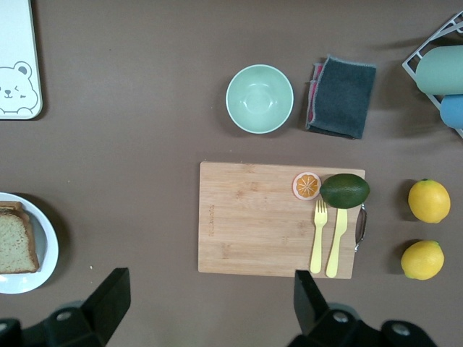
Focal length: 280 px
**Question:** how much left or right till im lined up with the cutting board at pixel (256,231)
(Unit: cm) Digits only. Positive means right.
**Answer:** +6

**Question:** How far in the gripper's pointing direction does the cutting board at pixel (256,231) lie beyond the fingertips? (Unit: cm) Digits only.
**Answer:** 41

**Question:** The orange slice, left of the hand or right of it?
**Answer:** right

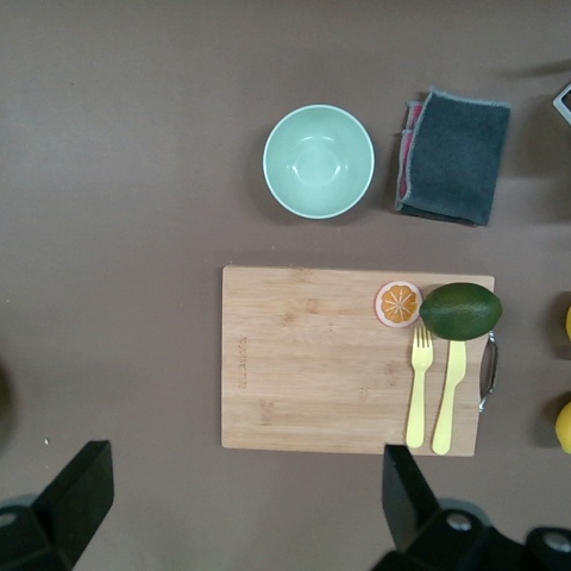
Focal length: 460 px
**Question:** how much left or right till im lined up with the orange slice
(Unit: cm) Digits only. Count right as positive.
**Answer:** +16

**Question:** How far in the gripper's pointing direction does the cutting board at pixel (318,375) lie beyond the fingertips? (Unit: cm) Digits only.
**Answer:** 41

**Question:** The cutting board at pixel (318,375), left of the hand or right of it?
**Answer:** right

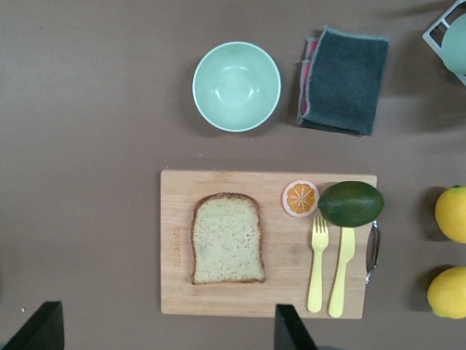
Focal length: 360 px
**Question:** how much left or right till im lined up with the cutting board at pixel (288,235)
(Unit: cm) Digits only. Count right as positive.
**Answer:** +16

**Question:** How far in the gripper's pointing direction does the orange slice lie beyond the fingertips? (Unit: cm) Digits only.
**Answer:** 38

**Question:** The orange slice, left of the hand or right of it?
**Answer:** right

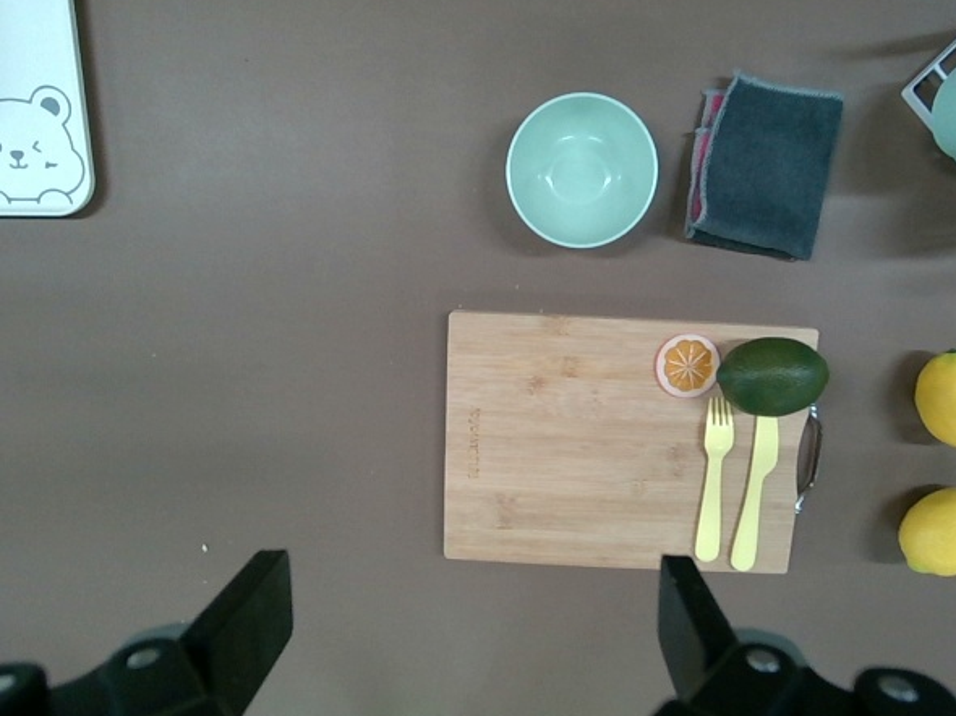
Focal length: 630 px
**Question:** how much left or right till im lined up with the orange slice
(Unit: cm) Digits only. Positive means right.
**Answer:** +16

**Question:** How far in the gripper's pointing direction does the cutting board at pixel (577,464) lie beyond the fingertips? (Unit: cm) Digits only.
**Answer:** 41

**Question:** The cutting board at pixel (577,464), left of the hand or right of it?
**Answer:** right

